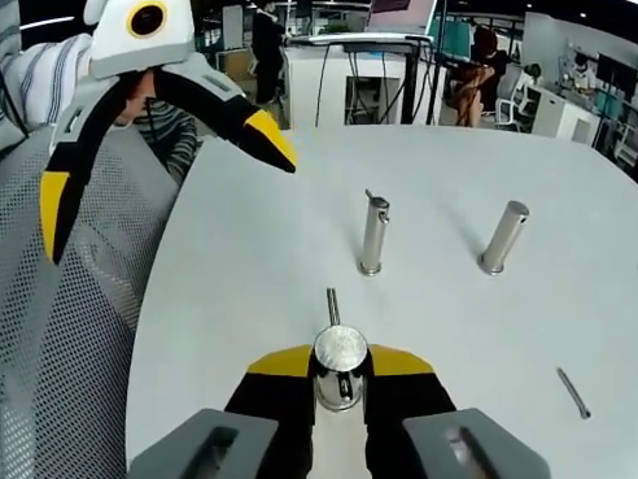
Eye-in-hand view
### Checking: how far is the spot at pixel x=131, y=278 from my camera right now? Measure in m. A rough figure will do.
Close to 0.22 metres.

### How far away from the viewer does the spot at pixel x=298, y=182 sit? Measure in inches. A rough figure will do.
Maybe 12 inches.

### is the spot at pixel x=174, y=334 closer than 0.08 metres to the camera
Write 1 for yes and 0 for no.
0

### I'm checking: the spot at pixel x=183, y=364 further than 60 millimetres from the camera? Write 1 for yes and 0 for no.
1

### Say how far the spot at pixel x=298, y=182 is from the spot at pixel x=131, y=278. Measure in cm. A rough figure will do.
Just about 21 centimetres.

